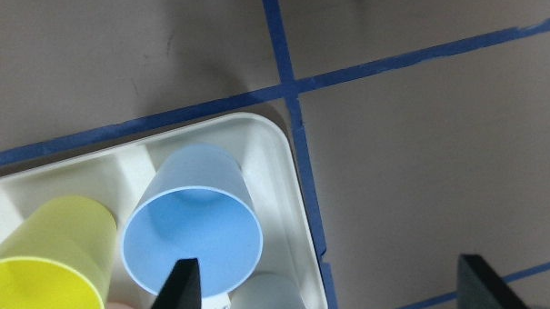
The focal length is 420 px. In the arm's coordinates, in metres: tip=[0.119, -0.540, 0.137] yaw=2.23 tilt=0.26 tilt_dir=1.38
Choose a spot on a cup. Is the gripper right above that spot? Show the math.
Cup: pixel (195, 213)
Going straight down, the gripper lands at: (276, 135)
Gap right in the picture ≈ -0.060 m
Gap up in the picture ≈ -0.053 m
Picture right, in the arm's axes = (cos(yaw), sin(yaw)) = (cos(2.23), sin(2.23)) = (-0.612, 0.790)
Picture up, in the arm's axes = (-sin(yaw), cos(yaw)) = (-0.790, -0.612)
Move = gap right * picture right + gap up * picture up = -0.060 * (-0.612, 0.790) + (-0.053) * (-0.790, -0.612) = (0.079, -0.015) m
Goal = tip + move = (0.119, -0.540) + (0.079, -0.015) = (0.198, -0.555) m
Distance to move = sqrt(0.079^2 + (-0.015)^2) = 0.080 m
Lined up (within 0.02 m)? 0.080 >= 0.02, so no
